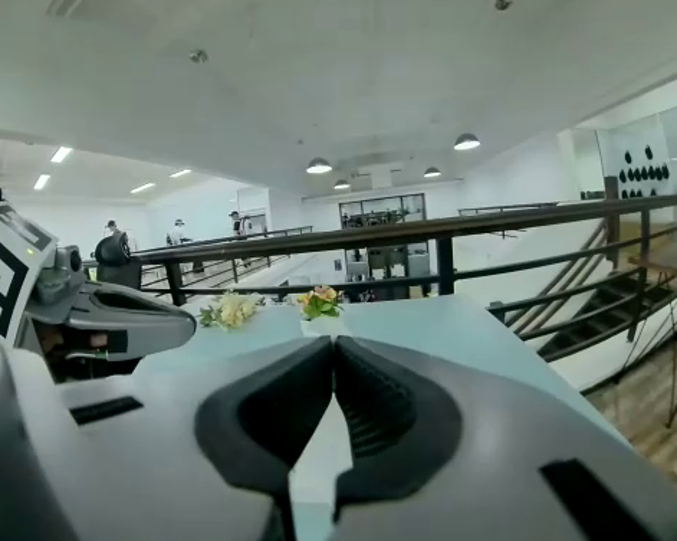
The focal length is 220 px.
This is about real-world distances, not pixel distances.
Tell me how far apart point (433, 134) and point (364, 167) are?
218.4 centimetres

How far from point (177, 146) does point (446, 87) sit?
4.614 m

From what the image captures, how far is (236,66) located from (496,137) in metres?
4.995

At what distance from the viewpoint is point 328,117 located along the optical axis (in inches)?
145.04

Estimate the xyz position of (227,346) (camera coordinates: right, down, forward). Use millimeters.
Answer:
(-300, 214, 558)

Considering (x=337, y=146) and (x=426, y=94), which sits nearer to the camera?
(x=426, y=94)

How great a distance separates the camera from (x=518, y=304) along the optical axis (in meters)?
0.822

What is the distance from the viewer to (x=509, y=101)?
254.6cm

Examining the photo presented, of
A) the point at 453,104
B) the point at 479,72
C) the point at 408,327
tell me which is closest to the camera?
the point at 408,327

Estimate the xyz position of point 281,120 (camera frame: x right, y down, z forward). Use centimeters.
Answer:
(-114.5, -289.0, 351.9)

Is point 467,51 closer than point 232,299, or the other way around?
point 232,299

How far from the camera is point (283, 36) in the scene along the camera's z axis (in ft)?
5.333

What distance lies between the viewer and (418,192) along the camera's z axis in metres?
6.124

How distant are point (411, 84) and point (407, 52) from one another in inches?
31.33

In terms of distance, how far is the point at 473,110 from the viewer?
3461mm

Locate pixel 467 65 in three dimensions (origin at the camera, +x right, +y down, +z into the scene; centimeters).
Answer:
(208.8, -313.5, 217.5)

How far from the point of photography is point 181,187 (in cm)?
522.2

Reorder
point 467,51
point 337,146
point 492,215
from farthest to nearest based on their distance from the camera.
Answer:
point 337,146, point 467,51, point 492,215

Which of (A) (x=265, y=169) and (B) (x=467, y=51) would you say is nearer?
(B) (x=467, y=51)

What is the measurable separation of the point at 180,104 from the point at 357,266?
649.6cm

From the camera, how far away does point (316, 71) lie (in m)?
2.342

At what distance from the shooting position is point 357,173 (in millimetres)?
6087

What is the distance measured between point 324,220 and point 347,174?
161.9 centimetres
